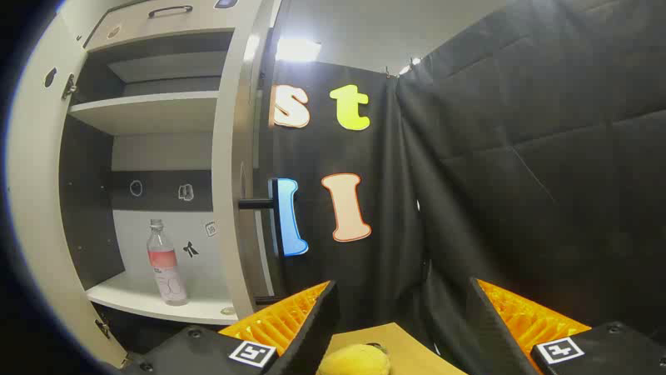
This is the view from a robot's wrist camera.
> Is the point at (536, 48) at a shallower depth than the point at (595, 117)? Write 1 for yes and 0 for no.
0
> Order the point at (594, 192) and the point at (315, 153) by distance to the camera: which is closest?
the point at (594, 192)
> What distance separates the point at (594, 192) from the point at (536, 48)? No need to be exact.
approximately 529 mm
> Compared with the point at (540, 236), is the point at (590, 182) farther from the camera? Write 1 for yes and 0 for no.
0
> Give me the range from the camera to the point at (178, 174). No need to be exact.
approximately 574 mm
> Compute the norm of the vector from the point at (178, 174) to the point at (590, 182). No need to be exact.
approximately 1028 mm
